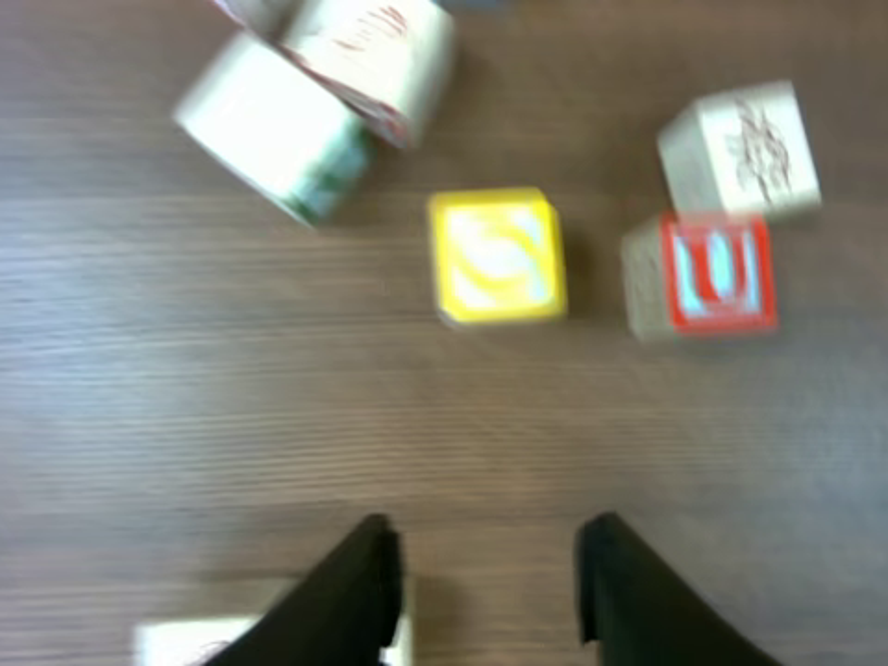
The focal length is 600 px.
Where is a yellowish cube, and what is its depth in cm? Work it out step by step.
Position in the image: (493, 228)
Opposite edges: (435, 261), (560, 251)
Apparent span = √((560 - 435)² + (261 - 251)²) = 125 px
True span ≈ 3.2 cm
Depth = focal length × true span / apparent span = 600 × 3.2 / 125 = 15.4 cm
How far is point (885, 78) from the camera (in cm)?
20.0
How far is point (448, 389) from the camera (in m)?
0.180
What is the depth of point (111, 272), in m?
0.172
